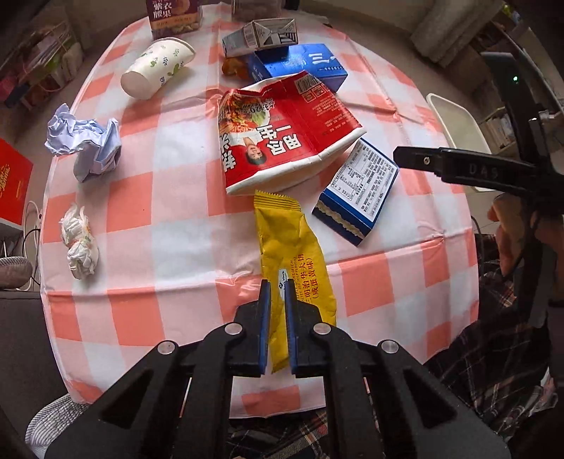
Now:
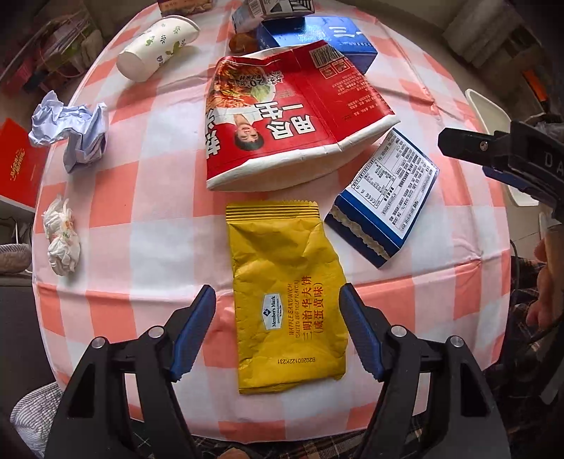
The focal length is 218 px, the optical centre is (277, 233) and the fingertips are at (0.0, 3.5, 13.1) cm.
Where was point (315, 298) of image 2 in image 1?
[309, 270]
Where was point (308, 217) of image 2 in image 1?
[295, 210]
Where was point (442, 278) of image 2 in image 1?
[410, 252]
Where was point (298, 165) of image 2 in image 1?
[291, 173]
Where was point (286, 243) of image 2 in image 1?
[289, 226]
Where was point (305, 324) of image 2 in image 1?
[305, 292]
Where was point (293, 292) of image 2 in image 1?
[294, 267]
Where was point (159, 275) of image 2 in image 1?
[182, 266]
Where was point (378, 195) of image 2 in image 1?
[351, 190]
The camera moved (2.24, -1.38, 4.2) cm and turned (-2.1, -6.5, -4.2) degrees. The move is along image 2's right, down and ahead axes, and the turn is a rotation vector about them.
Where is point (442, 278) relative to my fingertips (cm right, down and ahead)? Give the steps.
Same point in image 1: (410, 252)
Lens distortion: too large to triangulate
Estimated depth ≈ 14.8 cm
Right of the camera ≈ 14.5 cm
Down from the camera ≈ 3.9 cm
Offset = (right, down, depth) − fingertips = (14.5, 3.9, 14.8) − (0.0, 3.5, 13.1) = (14.5, 0.4, 1.7) cm
Between the fingers? no
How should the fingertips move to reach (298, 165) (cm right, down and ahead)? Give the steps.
Same point in image 1: (291, 173)
Lens distortion: small
Corrected for the turn = (291, 173) rotated by (2.1, 6.5, 4.2) degrees = (321, 165)
Parallax in x = 321 − 298 = 23 px
Pixels from centre = 321 − 277 = 44 px
Depth = (focal length × move right − pixels from centre × move ahead) / parallax = (218 × 2.24 − 44 × 4.2) / 23 = (488.32 − 184.8) / 23 = 303.52 / 23 = 13.2 cm
Right of the camera ≈ 1.3 cm
Down from the camera ≈ -4.3 cm
Offset = (right, down, depth) − fingertips = (1.3, -4.3, 13.2) − (0.0, 3.5, 13.1) = (1.3, -7.8, 0.1) cm
Between the fingers? no
